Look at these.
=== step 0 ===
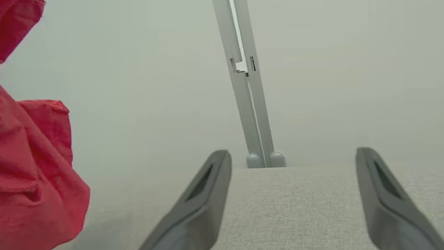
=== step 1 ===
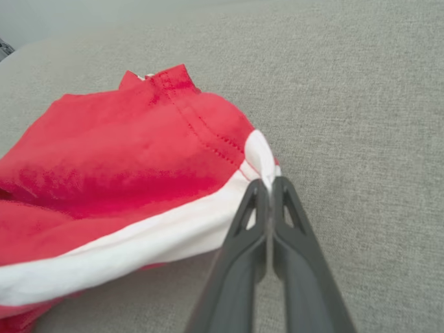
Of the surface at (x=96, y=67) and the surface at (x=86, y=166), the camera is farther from the surface at (x=96, y=67).
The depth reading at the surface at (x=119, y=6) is 84.7 centimetres.
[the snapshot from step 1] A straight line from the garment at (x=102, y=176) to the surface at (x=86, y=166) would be 1.2 centimetres long.
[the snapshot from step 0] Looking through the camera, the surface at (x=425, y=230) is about 6.7 centimetres away.
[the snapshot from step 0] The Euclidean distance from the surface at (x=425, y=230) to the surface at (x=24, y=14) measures 31.2 centimetres.
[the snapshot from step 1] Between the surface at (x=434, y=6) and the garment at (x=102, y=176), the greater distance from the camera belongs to the surface at (x=434, y=6).
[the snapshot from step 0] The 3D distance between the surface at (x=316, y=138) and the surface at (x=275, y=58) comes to 22.9 centimetres.
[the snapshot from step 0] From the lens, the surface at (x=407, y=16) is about 61.6 centimetres away.
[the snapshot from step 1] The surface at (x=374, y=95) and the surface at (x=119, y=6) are 82.9 centimetres apart.
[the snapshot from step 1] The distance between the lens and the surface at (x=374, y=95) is 19.6 centimetres.
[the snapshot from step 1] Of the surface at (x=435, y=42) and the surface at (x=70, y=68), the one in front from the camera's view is the surface at (x=435, y=42).
